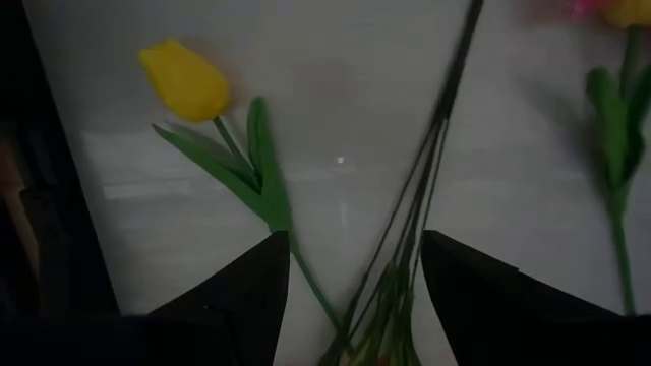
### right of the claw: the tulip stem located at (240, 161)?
no

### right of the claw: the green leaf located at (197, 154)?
no

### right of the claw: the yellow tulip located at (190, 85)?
no

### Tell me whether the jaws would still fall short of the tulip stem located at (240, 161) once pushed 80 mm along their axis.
yes

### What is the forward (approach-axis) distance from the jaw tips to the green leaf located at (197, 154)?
11.1 cm

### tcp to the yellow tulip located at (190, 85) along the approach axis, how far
8.9 cm

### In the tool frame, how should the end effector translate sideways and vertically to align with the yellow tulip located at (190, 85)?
8.5 cm left and 4.6 cm up

